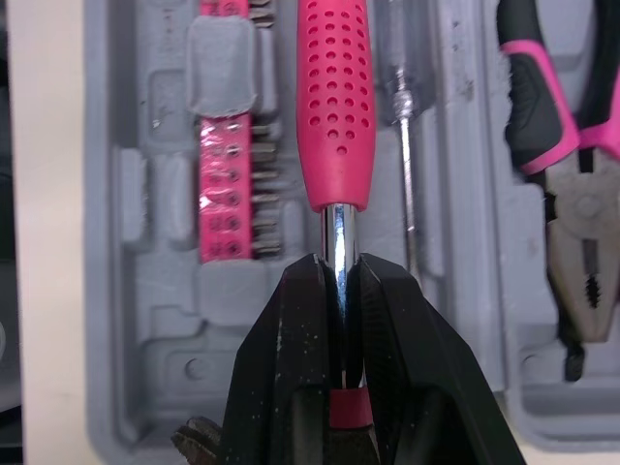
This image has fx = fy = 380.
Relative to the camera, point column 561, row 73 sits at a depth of 5.3 inches.
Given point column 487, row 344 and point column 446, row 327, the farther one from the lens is point column 487, row 344.
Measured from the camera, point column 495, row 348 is 4.6 inches away.
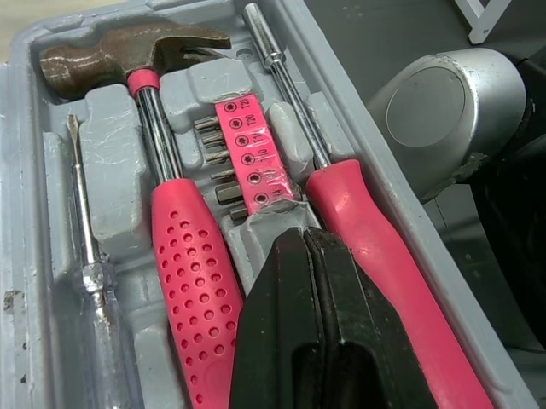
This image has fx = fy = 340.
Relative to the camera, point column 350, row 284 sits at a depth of 2.6 inches.
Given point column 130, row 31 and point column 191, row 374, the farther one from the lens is point column 130, row 31.
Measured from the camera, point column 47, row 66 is 4.9 inches away.
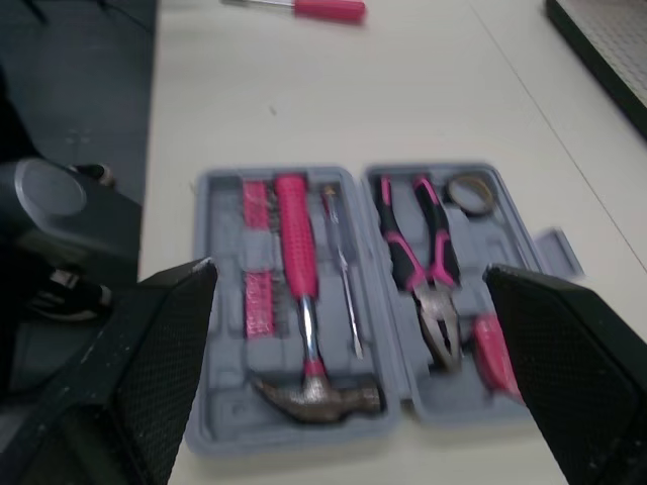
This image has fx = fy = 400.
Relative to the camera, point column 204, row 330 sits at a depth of 3.6 inches.
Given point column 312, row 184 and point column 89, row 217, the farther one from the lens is point column 89, row 217.
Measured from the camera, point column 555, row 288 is 3.0 inches away.
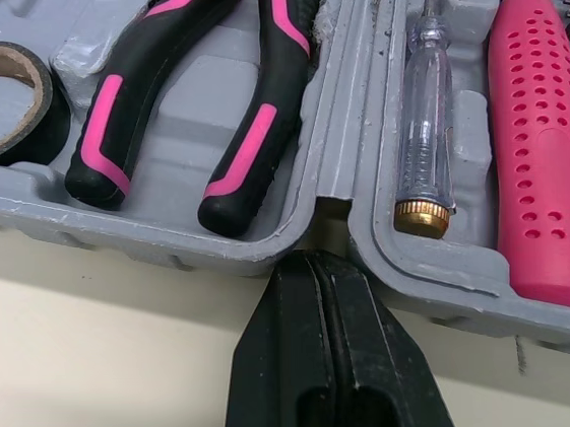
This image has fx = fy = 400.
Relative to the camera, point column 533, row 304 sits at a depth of 3.0 inches.
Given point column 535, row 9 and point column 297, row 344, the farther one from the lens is point column 535, row 9.
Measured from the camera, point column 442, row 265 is 3.1 inches away.
